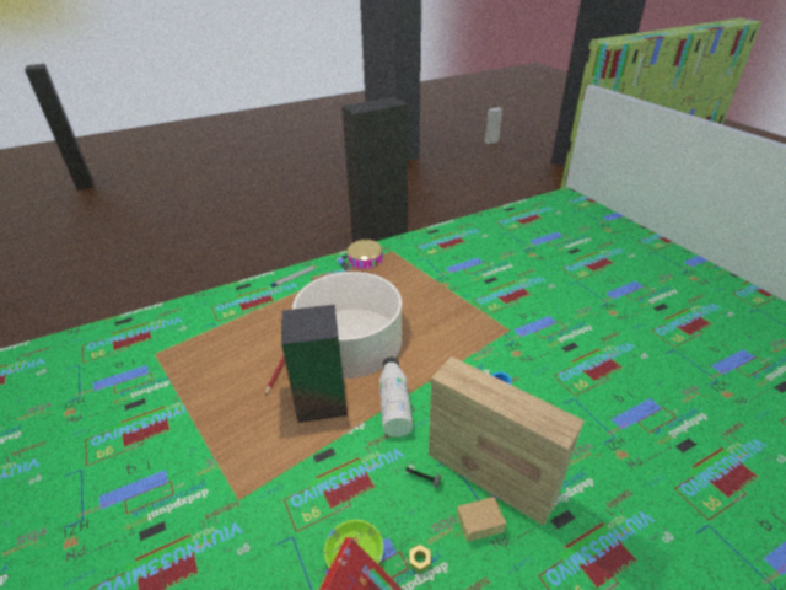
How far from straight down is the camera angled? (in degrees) ~53 deg.
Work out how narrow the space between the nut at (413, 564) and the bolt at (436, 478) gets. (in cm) ~9.0 cm.
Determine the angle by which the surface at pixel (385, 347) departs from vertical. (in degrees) ~0 deg.
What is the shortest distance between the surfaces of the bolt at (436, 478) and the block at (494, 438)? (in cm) ~2.5 cm.
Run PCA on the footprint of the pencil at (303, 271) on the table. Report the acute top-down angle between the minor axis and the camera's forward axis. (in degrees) ~40 deg.
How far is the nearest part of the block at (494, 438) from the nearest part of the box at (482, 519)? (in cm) ~1.6 cm.
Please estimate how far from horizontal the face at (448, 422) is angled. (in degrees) ~90 deg.
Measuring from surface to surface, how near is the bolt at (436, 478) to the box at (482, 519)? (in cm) ~4.5 cm.
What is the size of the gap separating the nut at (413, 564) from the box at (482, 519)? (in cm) ~5.4 cm.
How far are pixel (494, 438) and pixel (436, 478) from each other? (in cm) ~12.6 cm.
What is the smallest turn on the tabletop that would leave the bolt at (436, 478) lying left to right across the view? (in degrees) ~24 deg.
